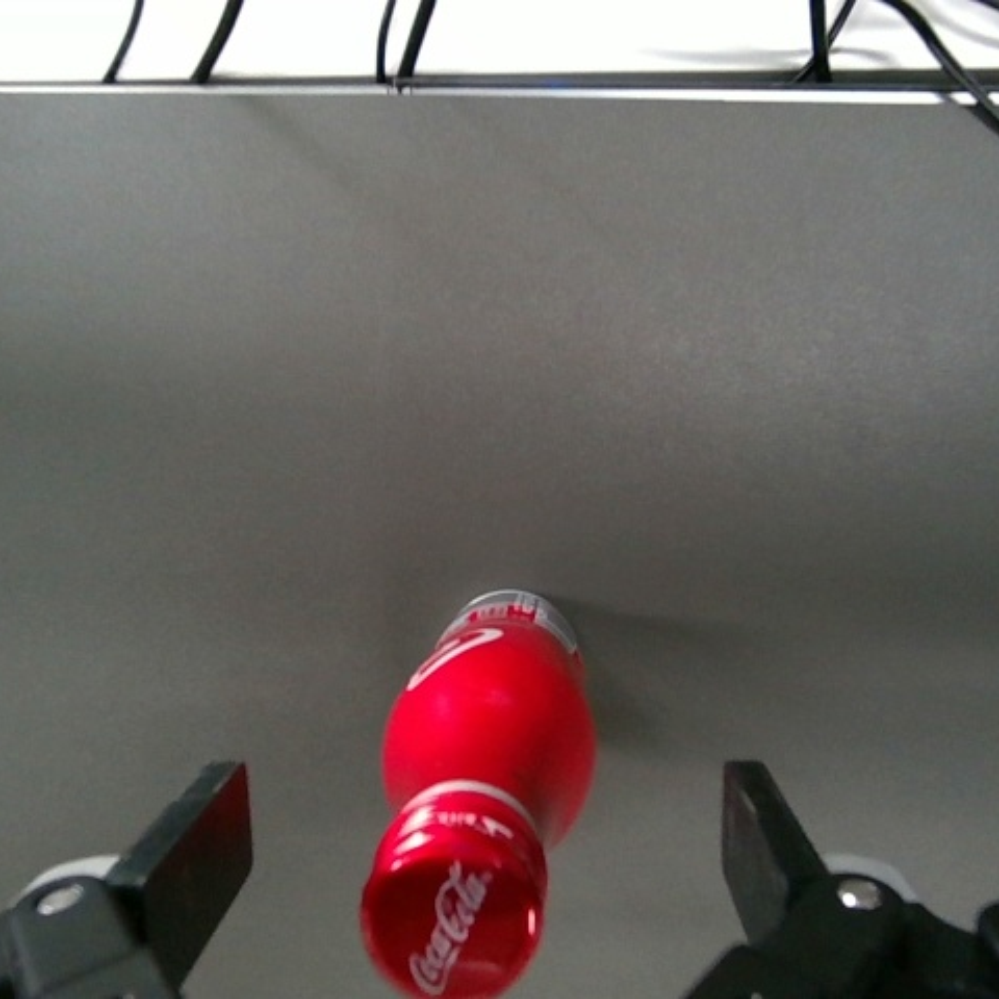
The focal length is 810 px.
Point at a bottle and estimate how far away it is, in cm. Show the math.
Pixel: (488, 737)
Edge pixels: (386, 783), (578, 809)
Span in the image = √((578 − 386)² + (809 − 783)²) = 194 px
Real span ≈ 4.3 cm
Depth = focal length × real span / span in the image = 810 × 4.3 / 194 = 18.0 cm
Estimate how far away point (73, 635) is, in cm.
29.8
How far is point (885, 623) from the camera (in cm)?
29.7
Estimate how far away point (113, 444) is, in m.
0.298
